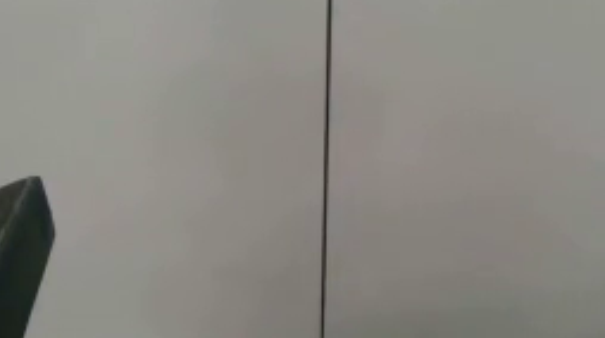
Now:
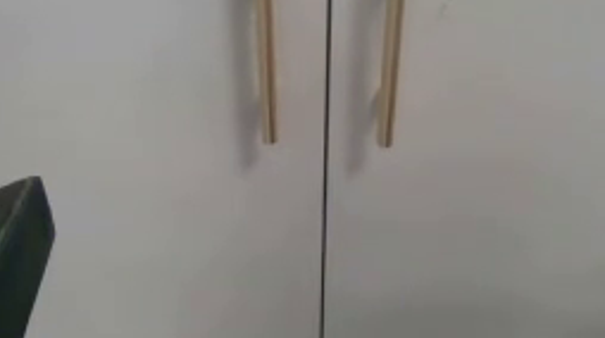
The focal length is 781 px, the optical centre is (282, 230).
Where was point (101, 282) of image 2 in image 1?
[65, 140]
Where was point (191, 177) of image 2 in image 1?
out of view
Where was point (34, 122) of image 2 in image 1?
out of view
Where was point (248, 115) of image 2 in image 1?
out of view
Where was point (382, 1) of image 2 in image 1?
out of view
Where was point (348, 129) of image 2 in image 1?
out of view
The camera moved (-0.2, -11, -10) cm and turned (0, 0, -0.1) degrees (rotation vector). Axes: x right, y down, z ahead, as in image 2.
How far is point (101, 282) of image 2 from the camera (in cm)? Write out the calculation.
In image 1: (65, 140)
Lens distortion: small
Corrected for the turn = (65, 140) rotated by (0, 0, 0.1) degrees = (65, 140)
Parallax in y = 140 - 282 = -142 px
Pixels from centre = 140 - 230 = -90 px
Depth = (focal length * move down - pixels from centre * move ahead) / parallax = (781 * (-11) - (-90) * (-10)) / (-142) = (-8591 - 900) / (-142) = -9491 / (-142) = 66.8 cm
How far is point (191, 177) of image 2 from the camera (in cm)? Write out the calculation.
In image 1: out of view, so can't triangulate
Depth: about 58.3 cm
